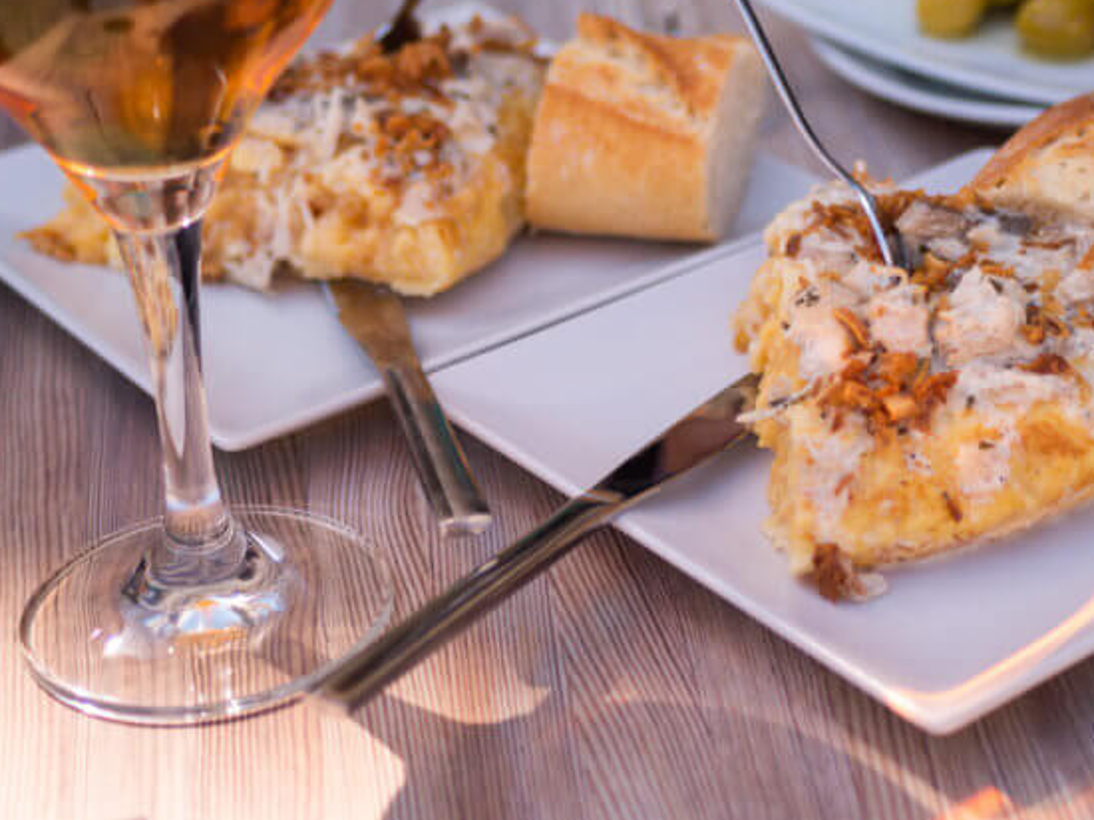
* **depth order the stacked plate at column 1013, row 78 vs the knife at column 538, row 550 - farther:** the stacked plate
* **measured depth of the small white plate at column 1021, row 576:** 49cm
